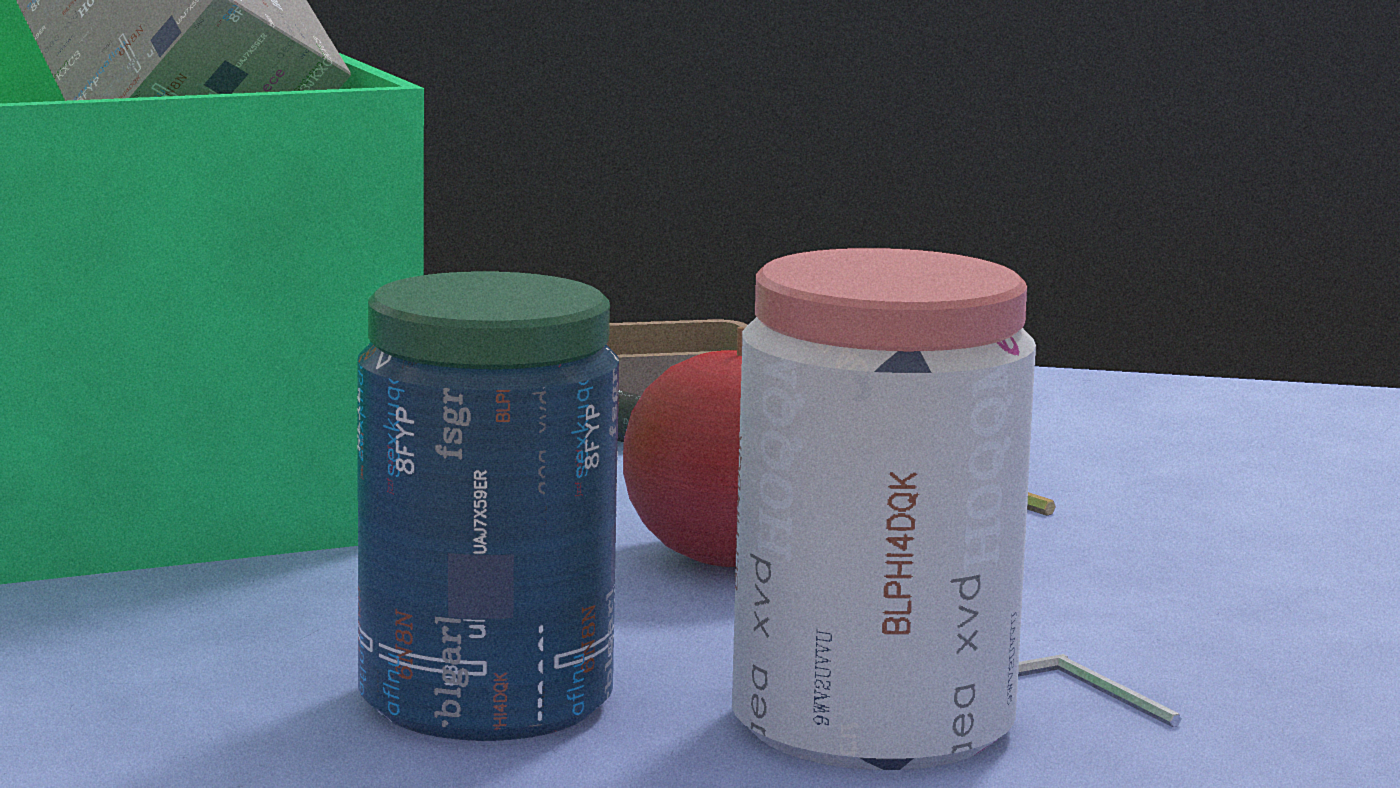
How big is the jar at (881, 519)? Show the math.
True span ≈ 16.2 cm
Edge pixels: (871, 769), (892, 249)
Span in pixels = √((892 − 871)² + (769 − 249)²) = 520 px
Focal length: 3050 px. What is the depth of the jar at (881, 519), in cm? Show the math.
Distance from the camera = focal length × true span / span in pixels = 3050 × 16.2 / 520 = 95.0 cm
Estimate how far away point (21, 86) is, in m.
1.337
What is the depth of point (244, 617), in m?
1.050
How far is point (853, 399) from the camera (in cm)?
89.2
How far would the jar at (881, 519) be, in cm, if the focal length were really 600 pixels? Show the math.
Distance from the camera = focal length × true span / span in pixels = 600 × 16.2 / 520 = 18.7 cm
